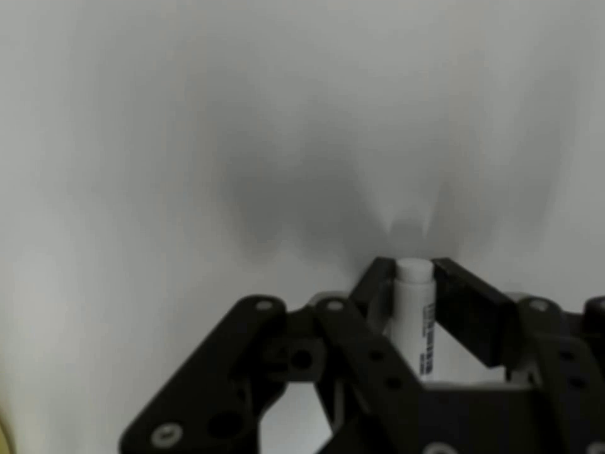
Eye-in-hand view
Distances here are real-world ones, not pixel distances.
Operator: Report the point-to-point distance between the point at <28, 25> and the point at <265, 159>.
Robot: about 0.087 m
Operator: From where this photo was taken, how far away is the point at <333, 190>?
Robot: about 0.164 m
Operator: How far away does the point at <213, 29> sit from the point where this was shot?
Robot: about 0.156 m
